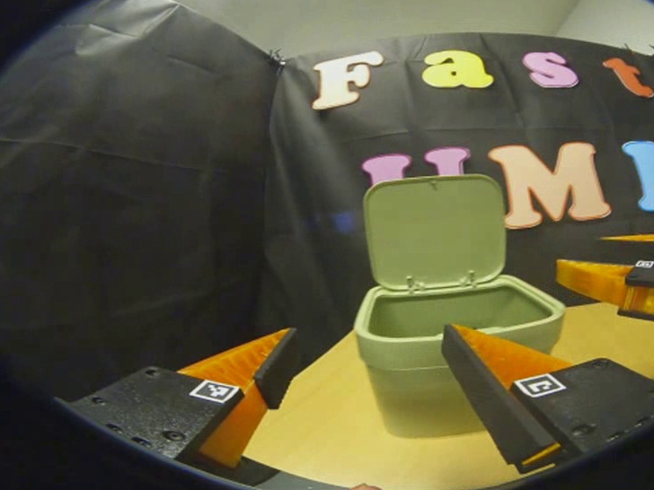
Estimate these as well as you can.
Between the wooden desktop at 333,424 and the point at 206,310, the object deeper in the scene is the point at 206,310.
Measured point to point, the wooden desktop at 333,424 and the point at 216,398 are 45.2 centimetres apart.
The depth of the point at 229,343 is 73.3 centimetres.
The photo places the point at 216,398 at a depth of 7.4 centimetres.
The distance from the camera to the point at 287,84 comes out to 96.9 centimetres.
Going straight from the point at 148,206 to the point at 316,222 covers 54.6 centimetres.
Between the point at 316,222 and the point at 436,365, the lens is nearest to the point at 436,365.
The distance from the camera to the point at 148,206 is 54.5 centimetres.
